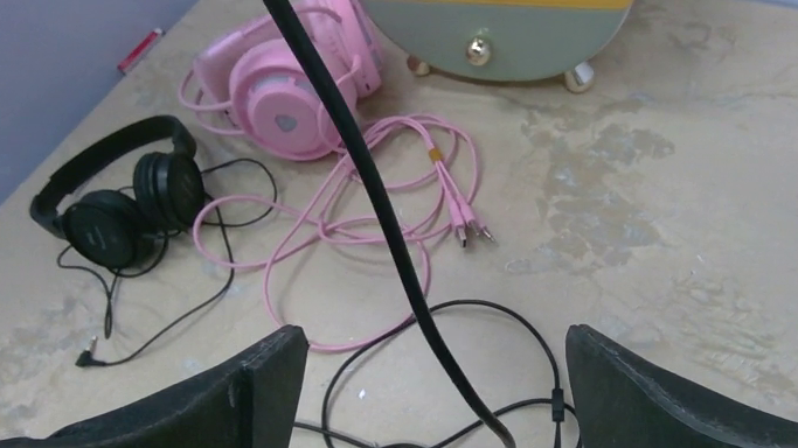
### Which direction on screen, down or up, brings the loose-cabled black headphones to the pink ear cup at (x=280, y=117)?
up

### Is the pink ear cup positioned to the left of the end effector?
yes

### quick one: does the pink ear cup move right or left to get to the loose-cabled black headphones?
left

